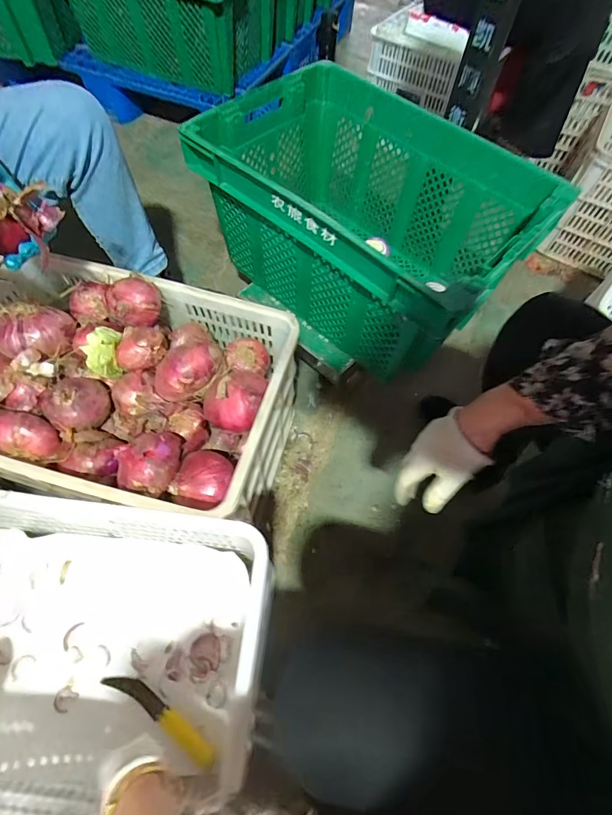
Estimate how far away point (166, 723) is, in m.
0.59
